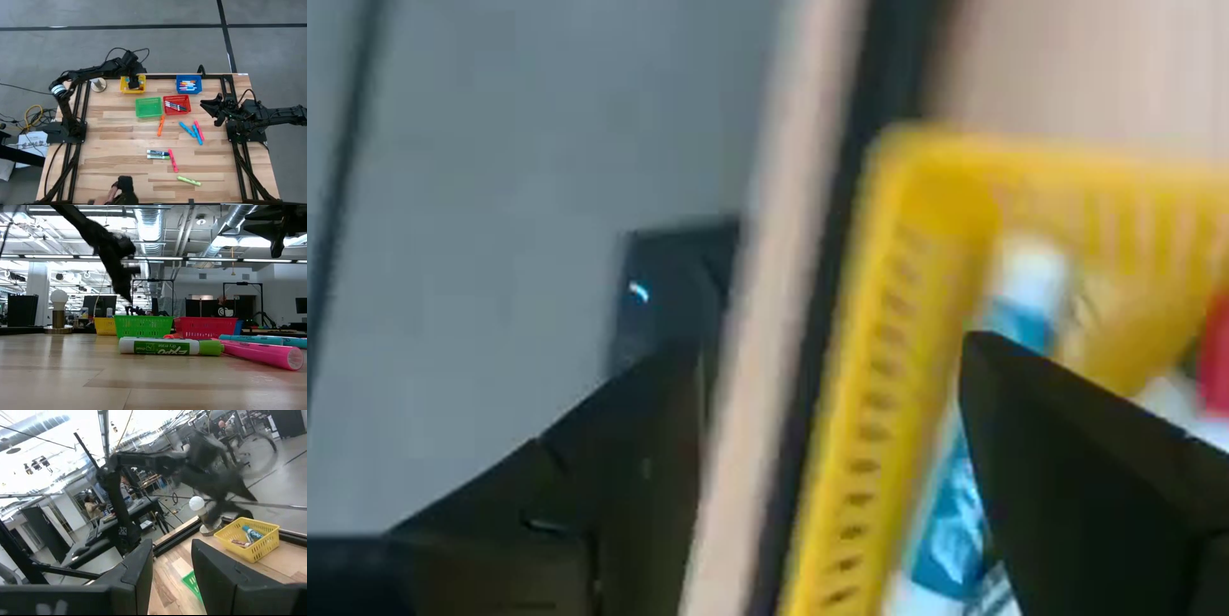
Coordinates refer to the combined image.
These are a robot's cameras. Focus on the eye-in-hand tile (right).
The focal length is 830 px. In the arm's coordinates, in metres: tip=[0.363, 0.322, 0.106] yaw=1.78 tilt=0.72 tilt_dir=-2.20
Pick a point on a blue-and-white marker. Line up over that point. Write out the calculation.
Blue-and-white marker: at (953, 525)
Going straight down, the gripper lands at: (1032, 371)
Gap right in the picture ≈ -0.011 m
Gap up in the picture ≈ -0.033 m
Picture right, in the arm's axes = (cos(yaw), sin(yaw)) = (cos(1.78), sin(1.78)) = (-0.208, 0.978)
Picture up, in the arm's axes = (-sin(yaw), cos(yaw)) = (-0.978, -0.208)
Move = gap right × picture right + gap up × picture up = -0.011 × (-0.208, 0.978) + (-0.033) × (-0.978, -0.208) = (0.035, -0.004) m
Goal = tip + move = (0.363, 0.322) + (0.035, -0.004) = (0.398, 0.318) m
Distance to move = √(0.035² + (-0.004)²) = 0.035 m
Lined up to begin with (within 0.02 m)? 0.035 ≥ 0.02, so no
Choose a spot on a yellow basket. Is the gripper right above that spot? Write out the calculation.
Yellow basket: at (1141, 250)
Going straight down, the gripper lands at: (1032, 371)
Gap right in the picture ≈ 0.030 m
Gap up in the picture ≈ 0.024 m
Picture right, in the arm's axes = (cos(yaw), sin(yaw)) = (cos(1.78), sin(1.78)) = (-0.208, 0.978)
Picture up, in the arm's axes = (-sin(yaw), cos(yaw)) = (-0.978, -0.208)
Move = gap right × picture right + gap up × picture up = 0.030 × (-0.208, 0.978) + 0.024 × (-0.978, -0.208) = (-0.030, 0.024) m
Goal = tip + move = (0.363, 0.322) + (-0.030, 0.024) = (0.333, 0.346) m
Distance to move = √((-0.030)² + 0.024²) = 0.038 m
Lined up (within 0.02 m)? 0.038 ≥ 0.02, so no
